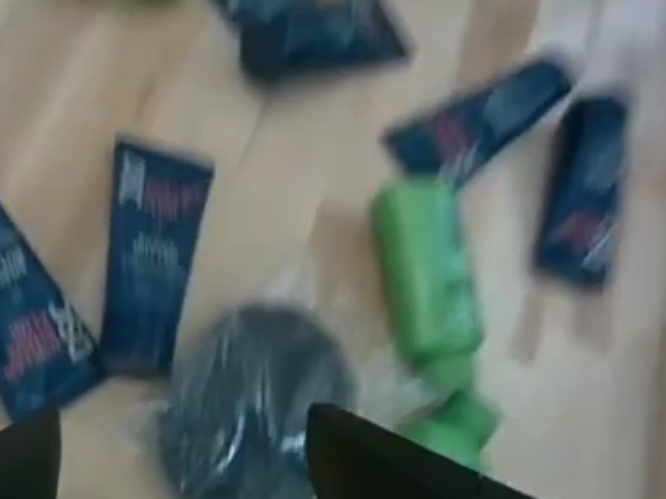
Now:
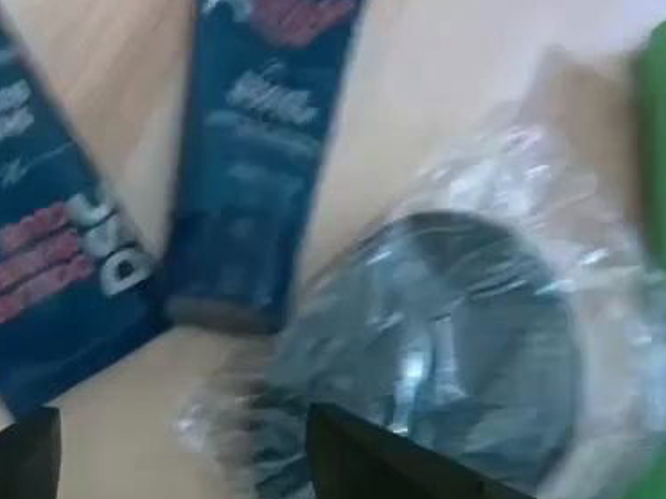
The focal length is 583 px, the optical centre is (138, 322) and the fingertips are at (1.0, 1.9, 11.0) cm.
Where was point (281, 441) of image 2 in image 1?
[180, 441]
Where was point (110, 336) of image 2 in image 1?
[73, 382]
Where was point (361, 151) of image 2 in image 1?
[214, 272]
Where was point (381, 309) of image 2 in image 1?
[226, 363]
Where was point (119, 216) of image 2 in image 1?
[75, 317]
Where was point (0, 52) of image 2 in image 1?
[7, 232]
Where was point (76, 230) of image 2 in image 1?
[52, 325]
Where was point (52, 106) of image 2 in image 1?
[37, 260]
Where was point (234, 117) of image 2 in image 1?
[136, 260]
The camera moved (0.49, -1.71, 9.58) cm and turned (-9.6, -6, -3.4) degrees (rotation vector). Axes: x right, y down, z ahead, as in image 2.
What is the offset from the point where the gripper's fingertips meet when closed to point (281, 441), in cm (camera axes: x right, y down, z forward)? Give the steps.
Match in image 1: (180, 441)
Lens distortion: small
Corrected for the turn = (180, 441) rotated by (9.6, 6, 3.4) degrees = (236, 347)
Shift in y = 347 − 441 = -94 px
Pixels from centre = 347 − 322 = 25 px
Depth = (focal length × move down − pixels from centre × move ahead) / shift = (583 × (-1.71) − 25 × 9.58) / (-94) = (-996.93 − 239.5) / (-94) = -1236.43 / (-94) = 13.2 cm
Right of the camera = (x − centre x) × depth / focal length = (281 − 138) × 13.2 / 583 = 3.2 cm
Down from the camera = (y − centre y) × depth / focal length = (441 − 322) × 13.2 / 583 = 2.7 cm
Offset = (right, down, depth) − fingertips = (3.2, 2.7, 13.2) − (1.0, 1.9, 11.0) = (2.2, 0.8, 2.2) cm
Would the fingertips close on that exact spot? no
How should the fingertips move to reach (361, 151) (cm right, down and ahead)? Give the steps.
Match in image 1: (214, 272)
Lens distortion: small
Corrected for the turn = (214, 272) rotated by (9.6, 6, 3.4) degrees = (286, 176)
Shift in x = 286 − 361 = -75 px
Pixels from centre = 286 − 138 = 148 px
Depth = (focal length × move right − pixels from centre × move ahead) / shift = (583 × 0.49 − 148 × 9.58) / (-75) = (285.67 − 1417.84) / (-75) = -1132.17 / (-75) = 15.1 cm
Right of the camera = (x − centre x) × depth / focal length = (361 − 138) × 15.1 / 583 = 5.8 cm
Down from the camera = (y − centre y) × depth / focal length = (151 − 322) × 15.1 / 583 = -4.4 cm
Offset = (right, down, depth) − fingertips = (5.8, -4.4, 15.1) − (1.0, 1.9, 11.0) = (4.8, -6.3, 4.1) cm
Would the fingertips close on that exact spot? no
